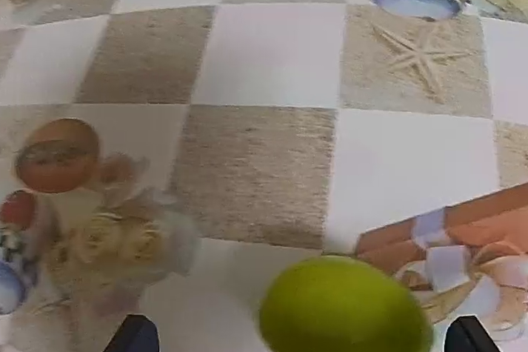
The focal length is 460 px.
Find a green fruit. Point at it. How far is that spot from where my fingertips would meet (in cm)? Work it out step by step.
Where the fingertips would meet: pixel (301, 327), depth: about 12.9 cm
Green fruit: pixel (335, 316), depth: about 12.0 cm
Ahead = object depth - fingertip depth = 12.0 - 12.9 = -0.9 cm
Right of the fingertips: about 0.9 cm
Down from the fingertips: about -0.6 cm
Total distance = sqrt(ahead^2 + right^2 + down^2) = sqrt((-0.9)^2 + 0.9^2 + (-0.6)^2) = 1.4 cm
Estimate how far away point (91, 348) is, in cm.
15.8
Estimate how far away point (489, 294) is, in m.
0.149
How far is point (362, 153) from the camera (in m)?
0.176
